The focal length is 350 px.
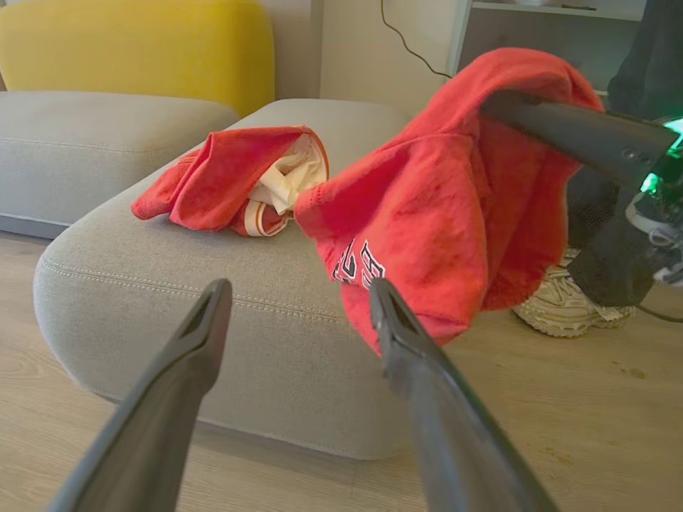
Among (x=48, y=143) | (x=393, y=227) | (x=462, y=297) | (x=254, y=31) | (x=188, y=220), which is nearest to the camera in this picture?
(x=462, y=297)

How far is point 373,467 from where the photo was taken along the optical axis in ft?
1.89

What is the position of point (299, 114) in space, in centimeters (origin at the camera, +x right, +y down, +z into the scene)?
(-11.8, -39.2, 94.2)

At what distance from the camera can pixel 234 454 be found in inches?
22.39

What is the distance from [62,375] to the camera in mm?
639

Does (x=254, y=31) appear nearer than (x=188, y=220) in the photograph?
No

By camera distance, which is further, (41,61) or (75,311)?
(41,61)

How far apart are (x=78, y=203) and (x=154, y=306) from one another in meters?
0.63

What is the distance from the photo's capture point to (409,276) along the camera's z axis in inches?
6.09

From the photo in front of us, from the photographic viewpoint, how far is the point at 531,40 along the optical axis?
126.3cm

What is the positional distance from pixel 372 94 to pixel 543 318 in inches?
43.50

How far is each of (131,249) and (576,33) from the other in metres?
1.57

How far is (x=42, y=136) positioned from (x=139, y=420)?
3.397 ft

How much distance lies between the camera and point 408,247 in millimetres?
159

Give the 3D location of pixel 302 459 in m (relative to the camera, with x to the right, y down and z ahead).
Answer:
(-0.066, 0.335, 0.573)

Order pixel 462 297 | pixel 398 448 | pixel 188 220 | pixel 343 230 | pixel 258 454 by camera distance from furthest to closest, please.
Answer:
1. pixel 258 454
2. pixel 398 448
3. pixel 188 220
4. pixel 343 230
5. pixel 462 297

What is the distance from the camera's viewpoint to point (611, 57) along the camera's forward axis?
1264 mm

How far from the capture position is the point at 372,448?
462 mm

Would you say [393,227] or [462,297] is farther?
[393,227]

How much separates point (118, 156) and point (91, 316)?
19.00 inches

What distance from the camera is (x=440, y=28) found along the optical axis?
131.1cm

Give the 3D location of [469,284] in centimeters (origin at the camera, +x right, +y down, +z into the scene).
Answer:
(5.2, 1.2, 14.7)

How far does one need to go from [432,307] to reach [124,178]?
835 millimetres
